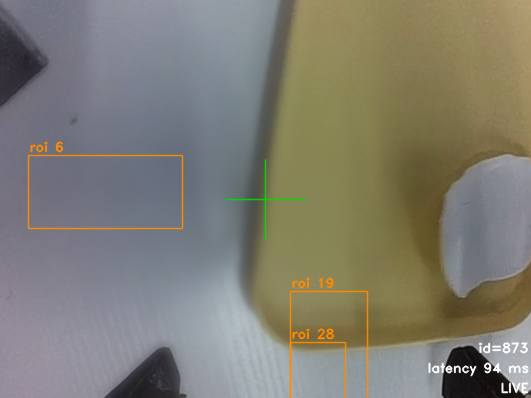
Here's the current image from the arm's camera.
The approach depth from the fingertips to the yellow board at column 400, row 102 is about 15 cm.
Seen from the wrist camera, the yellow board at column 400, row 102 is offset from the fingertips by 5 cm to the right.
